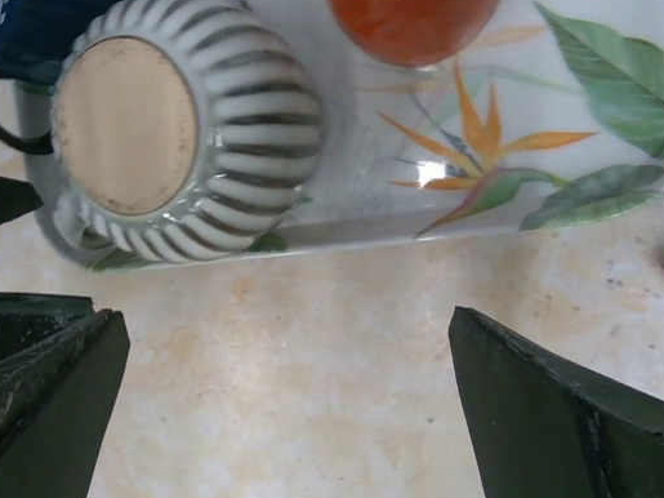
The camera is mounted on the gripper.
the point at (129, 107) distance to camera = 18cm.
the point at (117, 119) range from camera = 18cm.
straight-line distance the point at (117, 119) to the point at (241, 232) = 6cm.
